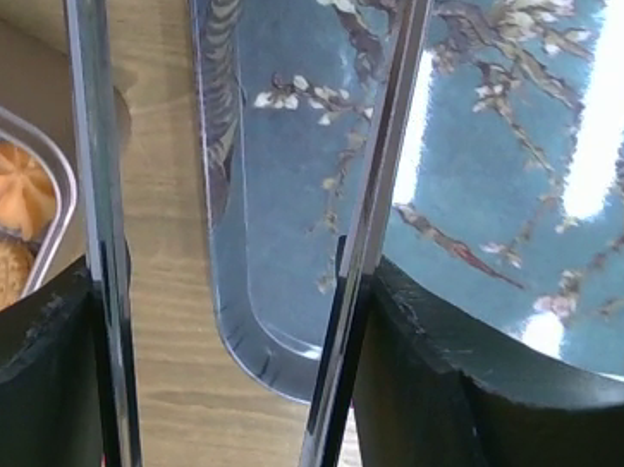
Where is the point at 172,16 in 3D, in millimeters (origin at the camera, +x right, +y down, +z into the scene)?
(-49, -77, 229)

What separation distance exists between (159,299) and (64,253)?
0.07 m

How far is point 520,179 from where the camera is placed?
0.797 feet

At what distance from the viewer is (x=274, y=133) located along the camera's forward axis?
0.24m

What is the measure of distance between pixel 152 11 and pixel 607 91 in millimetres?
155

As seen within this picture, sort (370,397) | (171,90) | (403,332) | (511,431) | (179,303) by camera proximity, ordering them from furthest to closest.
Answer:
(179,303) → (171,90) → (370,397) → (403,332) → (511,431)

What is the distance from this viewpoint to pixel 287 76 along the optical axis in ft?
0.76

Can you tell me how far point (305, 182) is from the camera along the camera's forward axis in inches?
9.98

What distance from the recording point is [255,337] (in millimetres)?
291

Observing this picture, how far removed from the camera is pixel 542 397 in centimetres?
7.0

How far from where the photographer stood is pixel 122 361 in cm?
13.1

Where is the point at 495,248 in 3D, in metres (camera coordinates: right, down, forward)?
(0.068, 0.005, 0.259)

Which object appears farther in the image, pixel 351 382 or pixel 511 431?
pixel 351 382

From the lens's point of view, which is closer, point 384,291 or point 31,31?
point 384,291

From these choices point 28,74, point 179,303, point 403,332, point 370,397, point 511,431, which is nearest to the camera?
point 511,431

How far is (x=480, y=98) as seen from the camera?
228 mm

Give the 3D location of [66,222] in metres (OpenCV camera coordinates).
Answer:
(-0.082, -0.004, 0.216)

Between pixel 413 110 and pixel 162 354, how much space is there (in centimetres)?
16.7

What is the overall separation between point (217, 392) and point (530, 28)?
8.36 inches

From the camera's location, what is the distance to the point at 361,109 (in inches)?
9.25

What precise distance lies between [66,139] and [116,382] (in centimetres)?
10.6

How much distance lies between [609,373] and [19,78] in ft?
0.82
